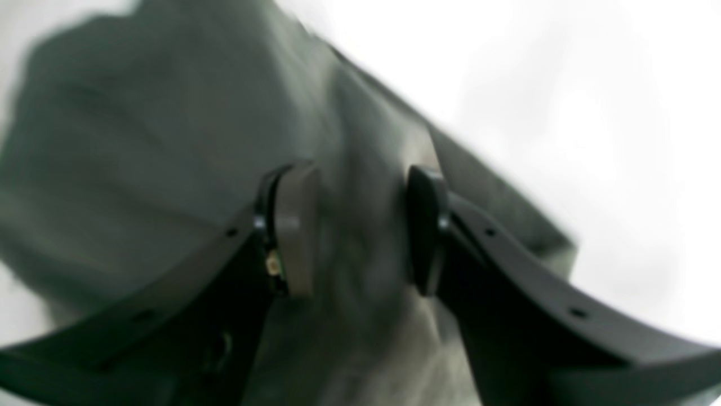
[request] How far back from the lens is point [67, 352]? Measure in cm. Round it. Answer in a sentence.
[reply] Looking through the camera, point [67, 352] is about 5 cm away.
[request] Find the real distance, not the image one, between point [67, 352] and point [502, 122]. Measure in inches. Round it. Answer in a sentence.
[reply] The distance separating point [67, 352] and point [502, 122] is roughly 7 in.
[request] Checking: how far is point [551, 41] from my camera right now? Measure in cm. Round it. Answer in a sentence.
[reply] The z-distance from the camera to point [551, 41] is 15 cm.
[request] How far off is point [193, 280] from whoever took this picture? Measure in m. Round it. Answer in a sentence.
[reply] Looking through the camera, point [193, 280] is about 0.07 m away.
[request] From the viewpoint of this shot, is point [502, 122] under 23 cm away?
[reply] Yep
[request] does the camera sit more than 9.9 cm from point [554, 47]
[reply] Yep
